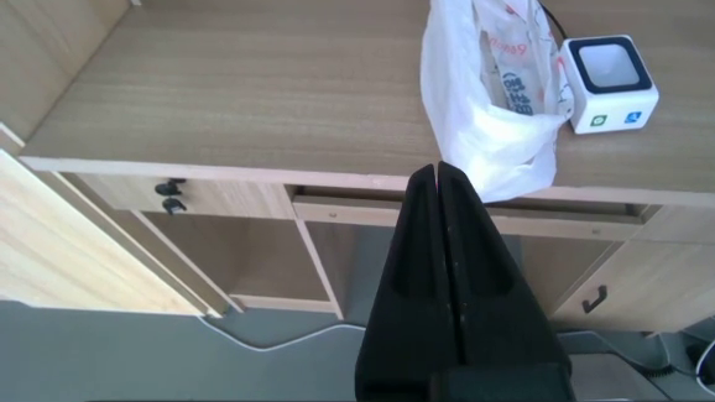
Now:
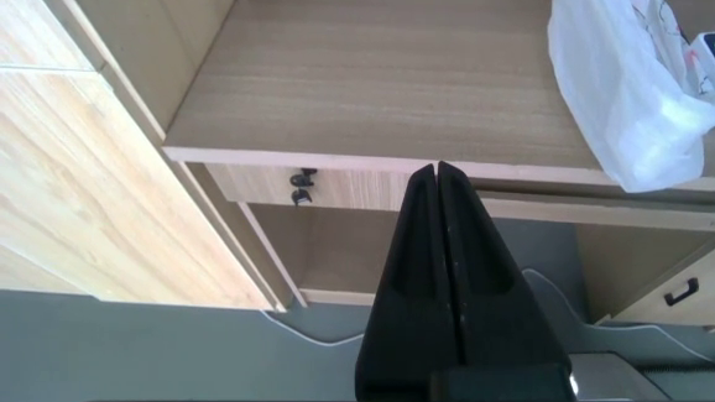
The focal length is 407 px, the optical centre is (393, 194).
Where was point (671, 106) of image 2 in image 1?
[481, 117]
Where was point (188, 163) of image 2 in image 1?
[62, 173]
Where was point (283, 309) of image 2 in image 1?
[218, 315]
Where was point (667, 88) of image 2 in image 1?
[477, 99]
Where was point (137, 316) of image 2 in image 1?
[75, 321]
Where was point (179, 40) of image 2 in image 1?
[44, 50]
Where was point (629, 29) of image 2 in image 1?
[460, 37]
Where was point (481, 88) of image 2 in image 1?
[353, 96]
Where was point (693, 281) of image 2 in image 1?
[602, 288]
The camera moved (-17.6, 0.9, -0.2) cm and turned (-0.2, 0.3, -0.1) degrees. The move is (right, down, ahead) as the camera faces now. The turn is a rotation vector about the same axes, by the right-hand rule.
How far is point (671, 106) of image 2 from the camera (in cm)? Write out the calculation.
Same point in image 1: (481, 117)
Lens distortion: small
Corrected for the turn = (481, 117) rotated by (0.2, -0.3, 0.1) degrees = (479, 116)
Parallax in x = 479 - 671 = -192 px
Pixels from centre = 479 - 393 = 86 px
Depth = (focal length × move right - pixels from centre × move ahead) / parallax = (407 × (-17.6) - 86 × (-0.2)) / (-192) = (-7163.2 - (-17.2)) / (-192) = -7146 / (-192) = 37.2 cm
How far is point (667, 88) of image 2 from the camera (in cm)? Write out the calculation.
Same point in image 1: (477, 99)
Lens distortion: small
Corrected for the turn = (477, 99) rotated by (0.2, -0.3, 0.1) degrees = (475, 98)
Parallax in x = 475 - 667 = -192 px
Pixels from centre = 475 - 393 = 82 px
Depth = (focal length × move right - pixels from centre × move ahead) / parallax = (407 × (-17.6) - 82 × (-0.2)) / (-192) = (-7163.2 - (-16.4)) / (-192) = -7146.8 / (-192) = 37.2 cm
